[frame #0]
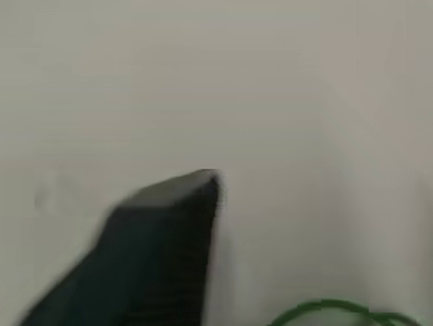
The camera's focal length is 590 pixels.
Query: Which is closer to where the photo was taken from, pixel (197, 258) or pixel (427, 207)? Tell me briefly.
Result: Pixel (197, 258) is closest.
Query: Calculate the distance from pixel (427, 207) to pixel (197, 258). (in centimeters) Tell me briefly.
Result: Roughly 8.0 cm.
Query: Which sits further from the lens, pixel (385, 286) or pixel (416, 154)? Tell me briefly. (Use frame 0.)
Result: Pixel (416, 154) is further away.
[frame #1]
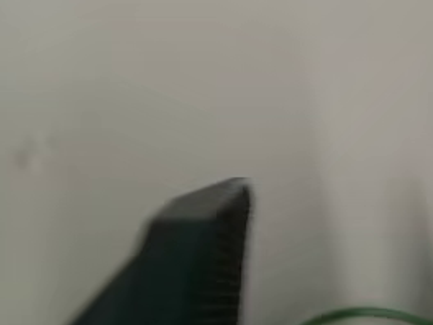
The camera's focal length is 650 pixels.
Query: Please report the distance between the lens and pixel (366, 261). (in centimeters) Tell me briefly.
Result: Estimated at 12.2 cm.
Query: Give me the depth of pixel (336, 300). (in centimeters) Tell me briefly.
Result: 11.5 cm, roughly.
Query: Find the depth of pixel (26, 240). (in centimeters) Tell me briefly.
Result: Pixel (26, 240) sits about 10.0 cm away.
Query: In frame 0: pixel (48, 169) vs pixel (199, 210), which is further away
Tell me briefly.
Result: Pixel (48, 169) lies farther out.
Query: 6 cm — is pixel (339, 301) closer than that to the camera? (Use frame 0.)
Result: No
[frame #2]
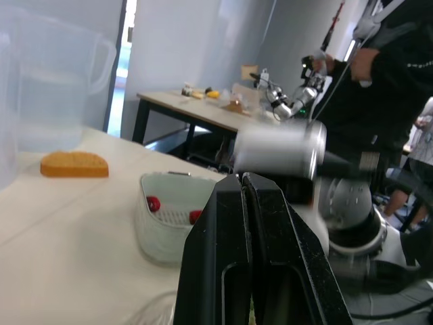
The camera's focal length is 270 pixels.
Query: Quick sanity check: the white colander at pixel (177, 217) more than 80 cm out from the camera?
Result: No
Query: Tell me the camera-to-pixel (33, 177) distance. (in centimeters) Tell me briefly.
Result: 47.0 cm.
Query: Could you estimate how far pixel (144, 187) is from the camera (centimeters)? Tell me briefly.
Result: That's 42.8 cm.
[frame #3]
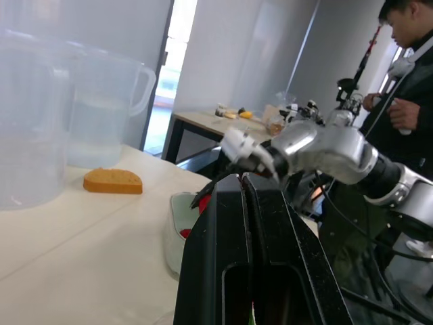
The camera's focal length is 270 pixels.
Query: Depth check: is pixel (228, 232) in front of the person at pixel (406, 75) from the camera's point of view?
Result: Yes
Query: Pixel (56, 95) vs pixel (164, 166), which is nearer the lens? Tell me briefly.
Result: The closer one is pixel (56, 95).
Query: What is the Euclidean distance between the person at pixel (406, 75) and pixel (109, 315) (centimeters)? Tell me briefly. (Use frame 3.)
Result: Close to 114.7 cm.
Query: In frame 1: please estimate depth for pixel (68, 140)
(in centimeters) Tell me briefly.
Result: 11.0 cm.
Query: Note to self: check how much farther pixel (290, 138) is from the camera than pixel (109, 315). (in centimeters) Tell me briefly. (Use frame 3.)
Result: 7.6 cm more distance.
